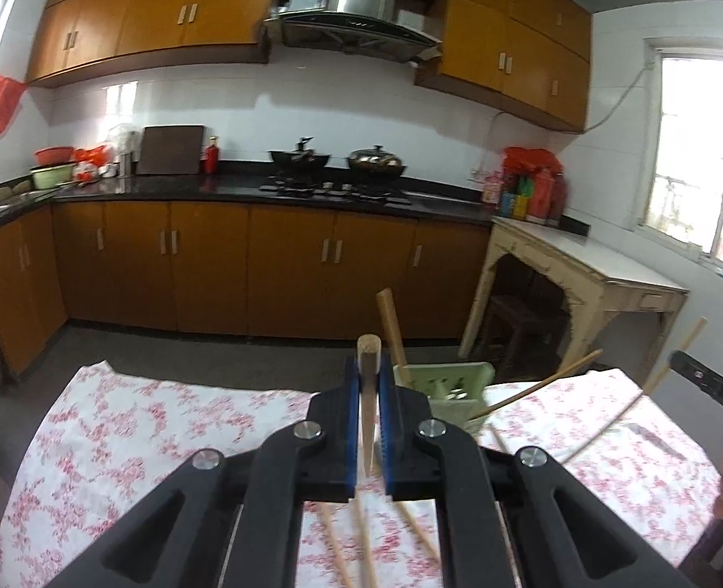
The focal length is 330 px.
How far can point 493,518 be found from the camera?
1.92 inches

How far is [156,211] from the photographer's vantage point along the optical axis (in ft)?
3.874

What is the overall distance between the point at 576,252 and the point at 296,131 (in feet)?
5.005

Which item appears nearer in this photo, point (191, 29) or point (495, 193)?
point (191, 29)

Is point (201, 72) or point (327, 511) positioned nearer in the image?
point (327, 511)

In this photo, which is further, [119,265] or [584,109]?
[584,109]

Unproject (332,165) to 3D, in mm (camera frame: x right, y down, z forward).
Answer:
(-167, -731, 1771)

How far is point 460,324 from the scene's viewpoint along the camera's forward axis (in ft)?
5.750

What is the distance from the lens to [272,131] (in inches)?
64.02

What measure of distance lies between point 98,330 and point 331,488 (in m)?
1.930

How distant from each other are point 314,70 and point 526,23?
1.280 meters

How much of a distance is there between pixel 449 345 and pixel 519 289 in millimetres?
507

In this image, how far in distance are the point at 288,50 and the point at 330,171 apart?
0.776 metres

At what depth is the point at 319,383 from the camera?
1402mm

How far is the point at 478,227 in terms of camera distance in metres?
1.500

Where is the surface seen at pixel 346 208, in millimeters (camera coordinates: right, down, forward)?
(-66, -362, 1352)

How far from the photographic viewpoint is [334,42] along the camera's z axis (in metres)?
1.341

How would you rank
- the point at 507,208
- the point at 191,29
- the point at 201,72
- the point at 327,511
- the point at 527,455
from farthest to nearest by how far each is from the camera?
the point at 507,208, the point at 201,72, the point at 191,29, the point at 327,511, the point at 527,455

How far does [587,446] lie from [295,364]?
1.288m

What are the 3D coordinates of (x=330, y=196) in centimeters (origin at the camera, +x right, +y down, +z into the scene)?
(-13.9, -42.6, 138.7)

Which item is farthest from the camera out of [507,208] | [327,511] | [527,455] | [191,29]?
[507,208]

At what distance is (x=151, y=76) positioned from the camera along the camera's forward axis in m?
1.307

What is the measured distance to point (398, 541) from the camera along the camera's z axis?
28.3cm
